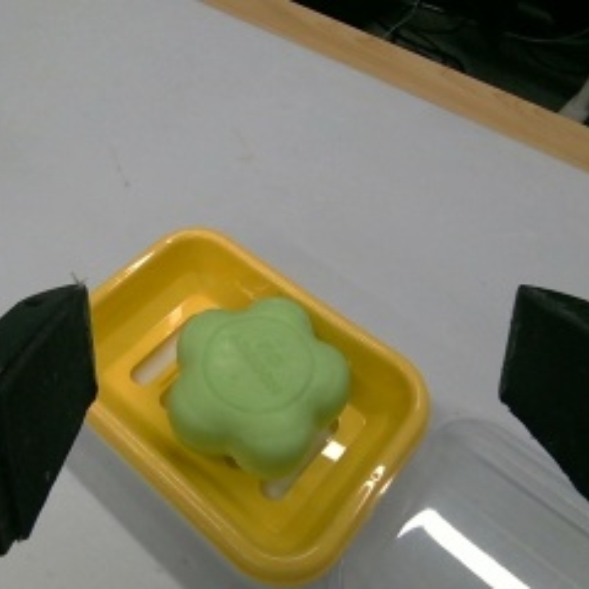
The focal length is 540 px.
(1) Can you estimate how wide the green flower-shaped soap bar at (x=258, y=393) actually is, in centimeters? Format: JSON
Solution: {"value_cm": 5.9}
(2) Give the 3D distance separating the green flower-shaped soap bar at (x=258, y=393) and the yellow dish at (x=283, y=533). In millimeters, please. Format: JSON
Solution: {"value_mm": 51}
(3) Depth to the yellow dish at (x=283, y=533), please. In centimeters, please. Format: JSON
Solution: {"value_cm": 18.4}
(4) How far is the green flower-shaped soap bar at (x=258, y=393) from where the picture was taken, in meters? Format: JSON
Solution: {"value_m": 0.176}
